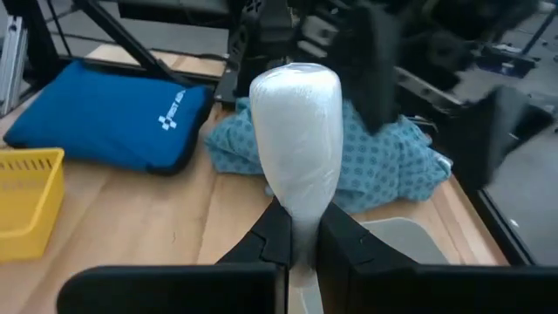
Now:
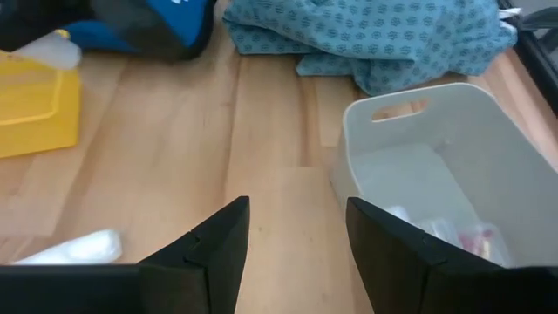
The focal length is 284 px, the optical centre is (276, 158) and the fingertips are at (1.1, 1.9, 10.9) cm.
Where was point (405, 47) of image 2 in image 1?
[356, 181]
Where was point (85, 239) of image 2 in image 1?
out of view
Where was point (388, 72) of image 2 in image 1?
[344, 199]
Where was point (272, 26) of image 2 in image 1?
[244, 154]
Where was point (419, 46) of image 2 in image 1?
[367, 180]
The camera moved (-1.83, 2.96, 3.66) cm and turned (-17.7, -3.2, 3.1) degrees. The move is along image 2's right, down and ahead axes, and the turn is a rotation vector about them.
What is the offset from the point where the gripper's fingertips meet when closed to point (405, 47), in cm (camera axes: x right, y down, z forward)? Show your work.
In image 1: (356, 181)
Lens distortion: small
With the camera's turn undone = (356, 181) rotated by (17.7, 3.2, -3.1) degrees = (375, 87)
Shift in y = 87 - 47 = 40 px
Pixels from centre = 87 - 158 = -71 px
Depth = (focal length * move down - pixels from centre * move ahead) / shift = (284 * 2.96 - (-71) * 3.66) / 40 = (840.64 - (-259.86)) / 40 = 1100.5 / 40 = 27.5 cm
Right of the camera ≈ 12.6 cm
Down from the camera ≈ -10.9 cm
Offset = (right, down, depth) - fingertips = (12.6, -10.9, 27.5) - (1.1, 1.9, 10.9) = (11.5, -12.8, 16.6) cm
Between the fingers? no
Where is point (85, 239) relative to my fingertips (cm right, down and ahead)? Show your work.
In image 1: out of view, so can't triangulate
Estimated depth ≈ 21.4 cm
Right of the camera ≈ -14.6 cm
Down from the camera ≈ 6.2 cm
Offset = (right, down, depth) - fingertips = (-14.6, 6.2, 21.4) - (1.1, 1.9, 10.9) = (-15.7, 4.3, 10.5) cm
Between the fingers? no
